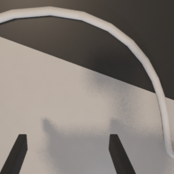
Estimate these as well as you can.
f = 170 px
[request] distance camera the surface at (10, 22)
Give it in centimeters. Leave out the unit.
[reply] 12
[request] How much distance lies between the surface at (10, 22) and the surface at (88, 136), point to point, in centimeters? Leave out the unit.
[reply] 12
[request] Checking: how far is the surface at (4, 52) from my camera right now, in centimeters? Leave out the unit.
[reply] 13
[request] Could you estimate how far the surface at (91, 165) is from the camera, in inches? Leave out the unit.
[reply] 7
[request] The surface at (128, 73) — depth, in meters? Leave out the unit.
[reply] 0.15
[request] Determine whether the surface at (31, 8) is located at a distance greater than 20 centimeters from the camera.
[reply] No
